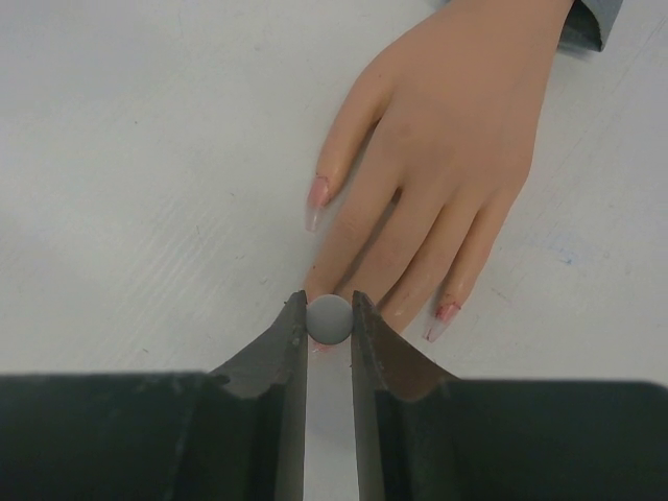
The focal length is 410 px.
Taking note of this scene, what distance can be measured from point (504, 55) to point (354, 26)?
0.272 ft

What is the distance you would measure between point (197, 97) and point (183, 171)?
0.039 meters

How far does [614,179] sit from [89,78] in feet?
0.871

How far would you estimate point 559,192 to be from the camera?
0.639 ft

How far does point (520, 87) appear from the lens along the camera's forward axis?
166mm

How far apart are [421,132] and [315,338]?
0.092 meters

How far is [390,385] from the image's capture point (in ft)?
0.231

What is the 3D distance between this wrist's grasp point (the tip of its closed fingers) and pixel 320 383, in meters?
0.049

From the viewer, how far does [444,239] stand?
167 mm

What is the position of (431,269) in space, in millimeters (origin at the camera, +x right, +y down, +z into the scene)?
(40, 6, 170)

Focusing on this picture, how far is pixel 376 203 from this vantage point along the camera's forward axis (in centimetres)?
16.7

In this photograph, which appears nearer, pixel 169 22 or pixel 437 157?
pixel 437 157

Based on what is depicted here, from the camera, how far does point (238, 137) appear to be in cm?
19.8

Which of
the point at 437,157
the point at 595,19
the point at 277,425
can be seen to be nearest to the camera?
the point at 277,425

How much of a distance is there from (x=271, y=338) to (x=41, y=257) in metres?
0.151

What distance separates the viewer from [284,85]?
20.3cm

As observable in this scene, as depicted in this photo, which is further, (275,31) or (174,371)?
(275,31)

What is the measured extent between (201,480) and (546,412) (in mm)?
29

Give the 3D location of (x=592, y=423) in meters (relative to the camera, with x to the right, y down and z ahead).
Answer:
(0.021, 0.013, 0.032)

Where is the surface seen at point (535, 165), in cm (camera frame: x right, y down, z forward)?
(9.8, -4.4, 19.7)

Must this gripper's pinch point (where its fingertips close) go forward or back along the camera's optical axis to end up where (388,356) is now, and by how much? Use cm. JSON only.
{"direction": "back", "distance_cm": 6.1}

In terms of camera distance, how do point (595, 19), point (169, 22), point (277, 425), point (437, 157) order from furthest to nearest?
point (169, 22), point (595, 19), point (437, 157), point (277, 425)

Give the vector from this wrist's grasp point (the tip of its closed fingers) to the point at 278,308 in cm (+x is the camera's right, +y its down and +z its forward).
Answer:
(-2.4, 0.6, 3.5)

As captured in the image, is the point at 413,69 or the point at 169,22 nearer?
the point at 413,69

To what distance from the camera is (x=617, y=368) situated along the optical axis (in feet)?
0.593

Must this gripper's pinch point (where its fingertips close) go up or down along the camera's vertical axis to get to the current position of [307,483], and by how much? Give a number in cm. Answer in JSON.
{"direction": "down", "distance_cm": 7.9}

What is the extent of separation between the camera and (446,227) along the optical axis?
0.167 meters
